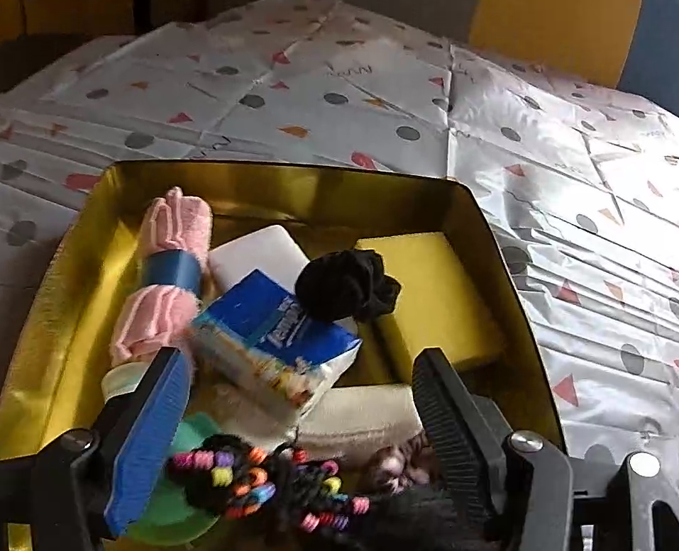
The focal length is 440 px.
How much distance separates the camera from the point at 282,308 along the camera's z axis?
0.23 meters

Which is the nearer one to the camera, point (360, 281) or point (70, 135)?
point (360, 281)

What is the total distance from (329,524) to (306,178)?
234 mm

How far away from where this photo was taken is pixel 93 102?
42.3 cm

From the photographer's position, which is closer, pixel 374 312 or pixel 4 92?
pixel 374 312

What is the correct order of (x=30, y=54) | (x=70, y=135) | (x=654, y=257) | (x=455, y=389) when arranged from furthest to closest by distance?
(x=30, y=54) > (x=654, y=257) > (x=70, y=135) > (x=455, y=389)

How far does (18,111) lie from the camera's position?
393 mm

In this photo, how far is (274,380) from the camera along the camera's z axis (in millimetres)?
201

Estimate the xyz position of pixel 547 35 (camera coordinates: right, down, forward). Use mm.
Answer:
(488, -528, 801)

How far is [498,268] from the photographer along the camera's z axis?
0.903ft

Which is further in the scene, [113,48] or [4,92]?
[113,48]

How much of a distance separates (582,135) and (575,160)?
106 mm

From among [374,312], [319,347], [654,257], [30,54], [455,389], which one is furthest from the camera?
[30,54]

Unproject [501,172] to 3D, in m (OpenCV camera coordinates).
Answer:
(0.181, -0.110, 0.451)

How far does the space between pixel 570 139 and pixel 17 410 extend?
711 mm

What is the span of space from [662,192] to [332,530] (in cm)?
65.9

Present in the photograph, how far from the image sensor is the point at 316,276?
23.4 centimetres

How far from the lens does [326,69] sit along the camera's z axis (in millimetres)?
536

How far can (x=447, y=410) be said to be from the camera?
0.09 metres

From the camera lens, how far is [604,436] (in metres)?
0.26

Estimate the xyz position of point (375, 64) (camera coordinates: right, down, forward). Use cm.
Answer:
(5.6, -29.7, 56.8)

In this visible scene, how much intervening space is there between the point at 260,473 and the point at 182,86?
46.0 centimetres

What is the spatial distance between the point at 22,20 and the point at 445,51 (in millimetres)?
859
